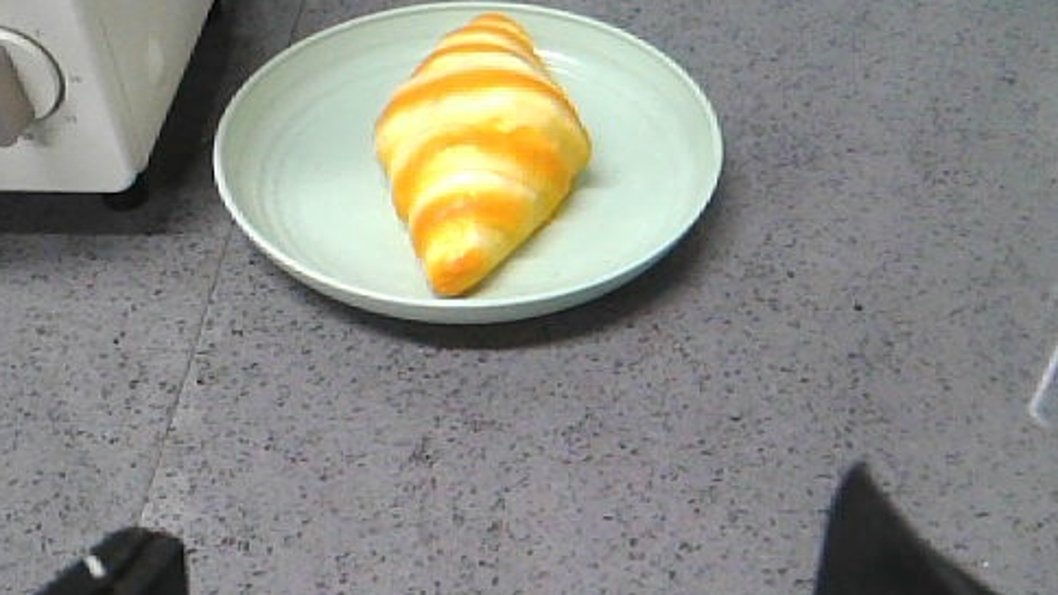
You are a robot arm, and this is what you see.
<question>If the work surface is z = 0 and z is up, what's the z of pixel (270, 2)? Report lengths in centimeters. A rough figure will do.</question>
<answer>about 0cm</answer>
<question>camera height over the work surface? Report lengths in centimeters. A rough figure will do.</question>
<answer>about 28cm</answer>
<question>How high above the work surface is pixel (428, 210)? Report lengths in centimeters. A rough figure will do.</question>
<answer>about 3cm</answer>
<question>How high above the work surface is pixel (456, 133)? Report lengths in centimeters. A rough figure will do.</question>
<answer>about 5cm</answer>
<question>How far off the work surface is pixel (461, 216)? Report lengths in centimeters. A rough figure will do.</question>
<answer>about 3cm</answer>
